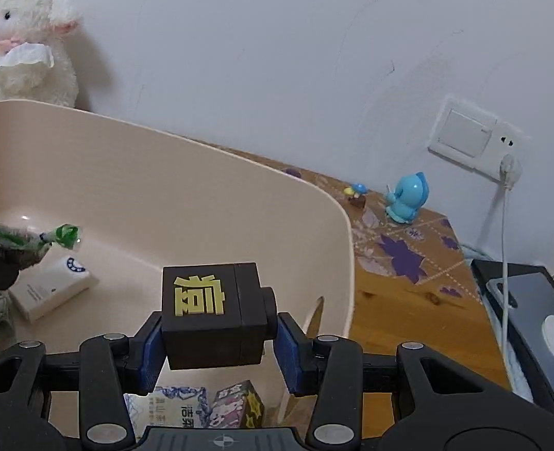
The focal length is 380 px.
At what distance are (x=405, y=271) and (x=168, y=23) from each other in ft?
1.44

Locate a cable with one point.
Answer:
(506, 170)

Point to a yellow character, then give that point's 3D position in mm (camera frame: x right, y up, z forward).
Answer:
[217, 297], at (-21, -26, 135)

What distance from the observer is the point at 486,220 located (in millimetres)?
593

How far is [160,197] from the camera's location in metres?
0.28

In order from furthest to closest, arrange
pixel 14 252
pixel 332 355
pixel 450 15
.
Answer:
pixel 450 15, pixel 14 252, pixel 332 355

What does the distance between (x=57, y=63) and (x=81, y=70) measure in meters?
0.08

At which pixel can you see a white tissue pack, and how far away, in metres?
[53, 289], 0.247 metres

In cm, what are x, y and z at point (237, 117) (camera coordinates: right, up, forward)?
(-5.3, 15.4, 53.5)

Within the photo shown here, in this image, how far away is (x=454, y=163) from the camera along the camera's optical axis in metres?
0.55

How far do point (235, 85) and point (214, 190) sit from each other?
0.955 feet

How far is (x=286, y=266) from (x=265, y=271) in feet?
0.06

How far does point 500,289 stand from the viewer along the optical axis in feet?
1.69

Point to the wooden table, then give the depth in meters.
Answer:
(404,288), 0.399 meters

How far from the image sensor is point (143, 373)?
0.302 ft

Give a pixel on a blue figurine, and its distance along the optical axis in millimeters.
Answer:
(408, 198), 492 millimeters

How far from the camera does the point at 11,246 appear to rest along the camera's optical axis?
0.548ft

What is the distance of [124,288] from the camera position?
0.932 feet

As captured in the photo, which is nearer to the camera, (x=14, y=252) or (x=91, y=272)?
(x=14, y=252)

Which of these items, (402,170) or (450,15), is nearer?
(450,15)

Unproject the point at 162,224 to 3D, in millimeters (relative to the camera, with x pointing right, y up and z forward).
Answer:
(-90, 1, 294)

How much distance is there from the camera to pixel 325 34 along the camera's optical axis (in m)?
0.46
